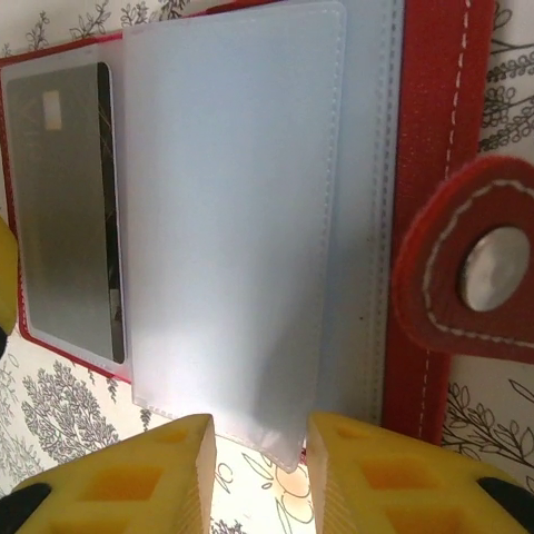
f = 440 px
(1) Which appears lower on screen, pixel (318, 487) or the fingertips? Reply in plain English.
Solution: Pixel (318, 487) is lower in the image.
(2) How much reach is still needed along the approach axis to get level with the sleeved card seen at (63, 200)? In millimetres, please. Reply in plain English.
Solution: 63 millimeters more.
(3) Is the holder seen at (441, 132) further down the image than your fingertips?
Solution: No.
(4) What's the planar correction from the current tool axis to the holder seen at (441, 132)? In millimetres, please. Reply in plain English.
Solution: Move the gripper 30 millimeters right and 61 millimeters up.
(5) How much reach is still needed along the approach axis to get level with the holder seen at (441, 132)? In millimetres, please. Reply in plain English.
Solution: 5 millimeters more.
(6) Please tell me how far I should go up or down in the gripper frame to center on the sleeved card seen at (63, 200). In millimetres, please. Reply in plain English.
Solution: Move 33 millimeters up.
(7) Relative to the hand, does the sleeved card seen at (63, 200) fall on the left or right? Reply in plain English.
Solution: Looks like left.
